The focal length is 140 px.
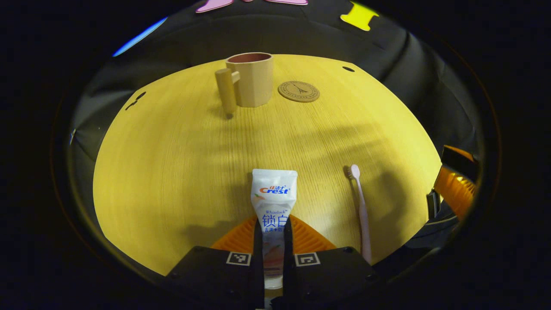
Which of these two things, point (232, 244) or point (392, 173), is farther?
point (392, 173)

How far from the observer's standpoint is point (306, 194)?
173 millimetres

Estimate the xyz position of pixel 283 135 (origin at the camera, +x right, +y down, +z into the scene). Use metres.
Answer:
(0.013, -0.043, 0.214)

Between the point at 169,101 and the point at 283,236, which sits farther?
the point at 169,101

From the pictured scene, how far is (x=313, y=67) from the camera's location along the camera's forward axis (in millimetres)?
349

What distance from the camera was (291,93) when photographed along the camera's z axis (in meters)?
0.262

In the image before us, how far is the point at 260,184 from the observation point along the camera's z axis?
134 mm

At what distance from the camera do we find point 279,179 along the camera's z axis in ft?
0.449

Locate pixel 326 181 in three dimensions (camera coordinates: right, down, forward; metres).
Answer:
(0.072, 0.036, 0.181)

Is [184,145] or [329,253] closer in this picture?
[329,253]

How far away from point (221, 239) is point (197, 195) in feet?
0.331

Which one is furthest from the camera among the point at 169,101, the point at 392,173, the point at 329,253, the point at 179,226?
the point at 169,101

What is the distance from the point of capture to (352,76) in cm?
35.4

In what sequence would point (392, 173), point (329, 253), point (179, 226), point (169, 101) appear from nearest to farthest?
point (329, 253) → point (179, 226) → point (392, 173) → point (169, 101)

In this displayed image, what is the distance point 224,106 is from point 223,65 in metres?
0.318

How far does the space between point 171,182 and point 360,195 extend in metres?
0.283

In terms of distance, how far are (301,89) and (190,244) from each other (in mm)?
387

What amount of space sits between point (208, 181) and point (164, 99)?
0.326 metres

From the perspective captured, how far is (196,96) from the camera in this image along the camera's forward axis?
0.849ft

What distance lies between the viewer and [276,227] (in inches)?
4.44

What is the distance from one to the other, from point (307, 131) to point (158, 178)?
26.7cm

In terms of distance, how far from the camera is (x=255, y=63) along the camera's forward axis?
156 millimetres

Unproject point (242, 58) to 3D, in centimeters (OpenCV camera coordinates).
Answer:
(-5.9, -21.5, 18.9)
